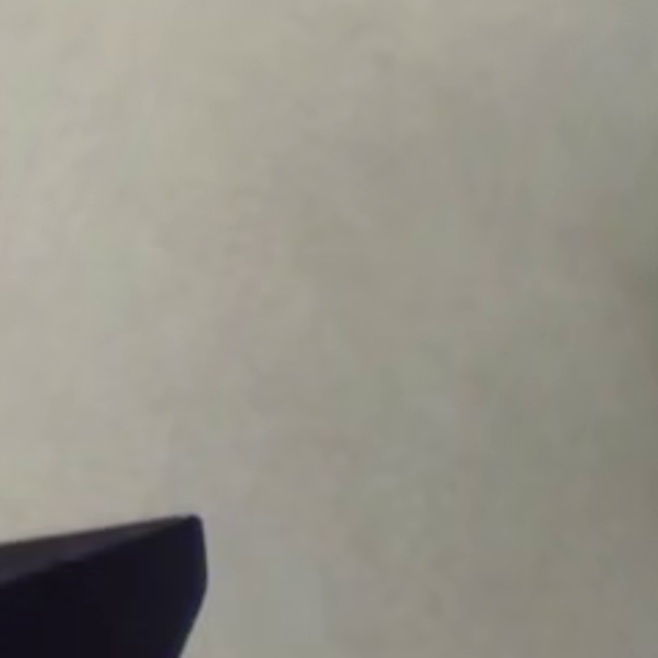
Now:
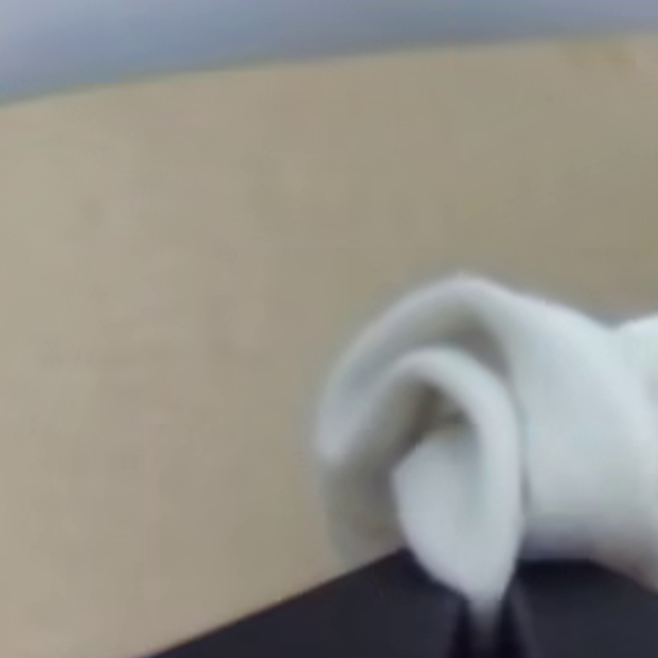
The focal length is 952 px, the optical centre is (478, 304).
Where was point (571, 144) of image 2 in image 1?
out of view
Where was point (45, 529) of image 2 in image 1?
out of view
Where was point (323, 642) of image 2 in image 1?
on the gripper
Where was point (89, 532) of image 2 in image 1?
out of view
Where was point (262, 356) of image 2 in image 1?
out of view
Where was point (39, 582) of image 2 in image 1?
out of view
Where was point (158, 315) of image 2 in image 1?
out of view
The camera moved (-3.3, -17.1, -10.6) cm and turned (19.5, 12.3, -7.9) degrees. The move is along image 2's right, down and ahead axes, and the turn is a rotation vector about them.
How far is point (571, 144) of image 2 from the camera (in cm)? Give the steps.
In image 1: out of view, so can't triangulate
Depth by eye ≈ 49.8 cm
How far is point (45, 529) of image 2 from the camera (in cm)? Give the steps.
In image 1: out of view, so can't triangulate
Depth by eye ≈ 34.5 cm
